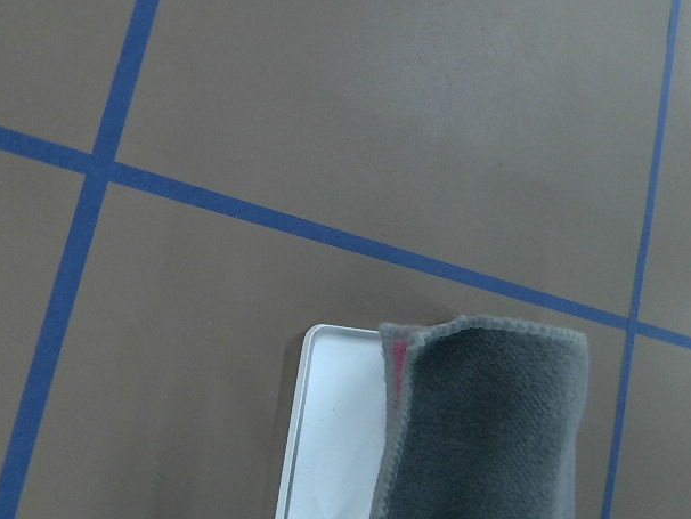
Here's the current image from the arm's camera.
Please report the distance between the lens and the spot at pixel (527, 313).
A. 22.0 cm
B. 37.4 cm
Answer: B
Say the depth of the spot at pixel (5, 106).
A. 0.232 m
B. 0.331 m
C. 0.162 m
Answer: A
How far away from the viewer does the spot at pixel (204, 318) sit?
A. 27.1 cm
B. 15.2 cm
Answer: A
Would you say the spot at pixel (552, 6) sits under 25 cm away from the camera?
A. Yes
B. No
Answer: B
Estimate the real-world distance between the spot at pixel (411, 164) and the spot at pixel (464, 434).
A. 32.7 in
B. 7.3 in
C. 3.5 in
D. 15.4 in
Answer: B
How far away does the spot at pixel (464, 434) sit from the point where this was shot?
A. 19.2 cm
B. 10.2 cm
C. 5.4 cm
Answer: A
